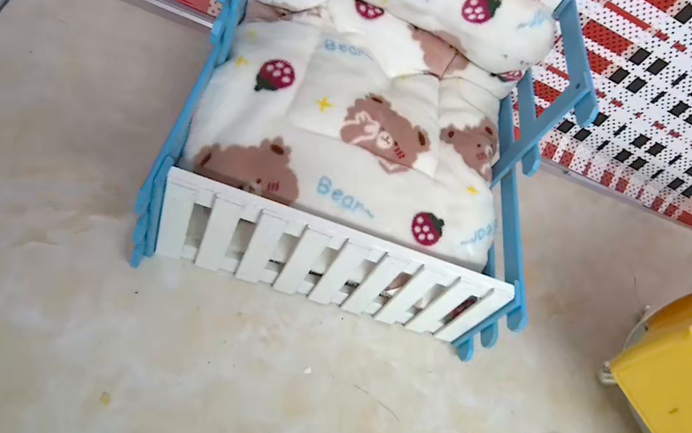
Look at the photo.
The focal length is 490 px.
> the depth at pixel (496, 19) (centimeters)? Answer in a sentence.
Pixel (496, 19) is at a depth of 43.3 cm.
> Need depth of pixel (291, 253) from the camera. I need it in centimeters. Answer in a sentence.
The camera is separated from pixel (291, 253) by 38.5 cm.
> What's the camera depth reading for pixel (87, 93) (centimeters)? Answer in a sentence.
Along the camera's viewing axis, pixel (87, 93) is 45.6 cm out.
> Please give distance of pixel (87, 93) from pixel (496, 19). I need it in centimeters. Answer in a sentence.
Pixel (496, 19) lies at a distance from pixel (87, 93) of about 37.0 cm.
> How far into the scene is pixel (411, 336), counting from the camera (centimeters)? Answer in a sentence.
In this image, the depth of pixel (411, 336) is roughly 46.0 cm.
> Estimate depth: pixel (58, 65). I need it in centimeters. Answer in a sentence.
The photo places pixel (58, 65) at a depth of 46.0 cm.
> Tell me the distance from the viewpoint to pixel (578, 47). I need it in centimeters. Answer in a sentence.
Measured from the camera, pixel (578, 47) is 41.2 cm away.
